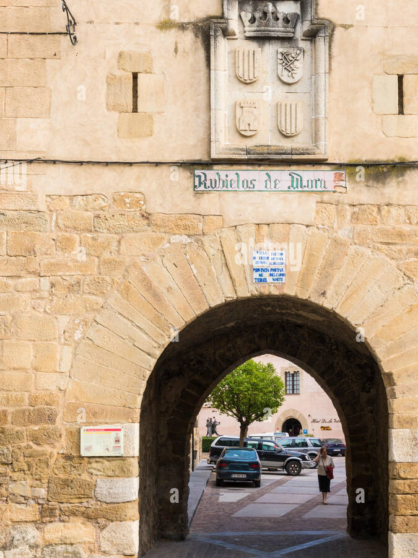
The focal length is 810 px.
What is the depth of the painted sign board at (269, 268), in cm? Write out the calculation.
Opposite edges: (269, 248), (269, 283)
Physical size ≈ 30.9 cm
Size in pixels = 283 - 248 = 35 px
Distance = focal length × physical size / size in pixels = 810 × 30.9 / 35 = 715.1 cm
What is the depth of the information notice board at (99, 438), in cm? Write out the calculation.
Opposite edges: (80, 440), (123, 440)
Physical size ≈ 37.1 cm
Size in pixels = 123 - 80 = 43 px
Distance = focal length × physical size / size in pixels = 810 × 37.1 / 43 = 698.9 cm
